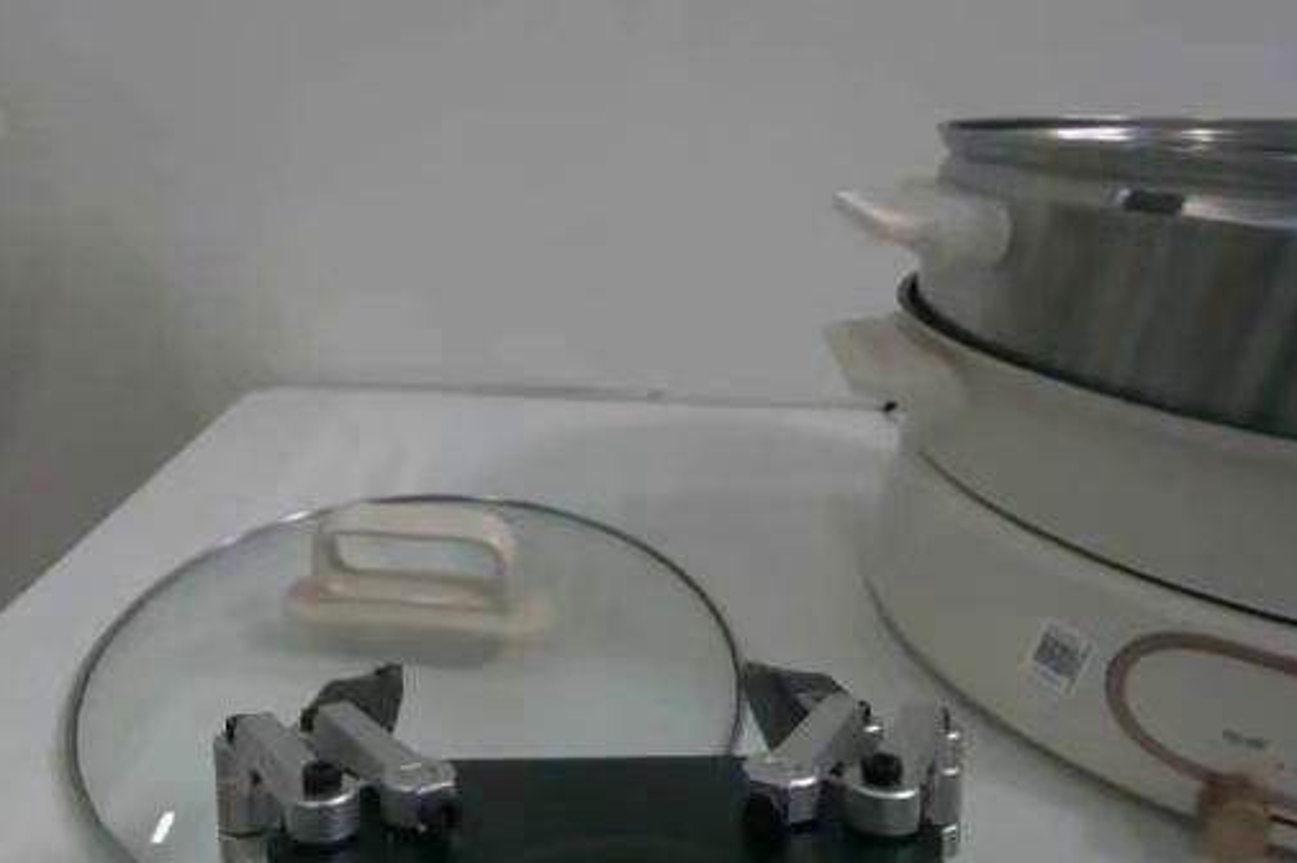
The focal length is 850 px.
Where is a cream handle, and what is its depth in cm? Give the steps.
Pixel: (943, 222)
Edges: (853, 222), (1010, 222)
Size in the image = 1010 - 853 = 157 px
True size: about 5.2 cm
Distance from the camera = focal length * true size / size in the image = 850 * 5.2 / 157 = 28.2 cm
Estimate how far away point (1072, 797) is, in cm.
30.5
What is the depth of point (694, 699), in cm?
35.3
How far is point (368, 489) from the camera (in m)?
0.525
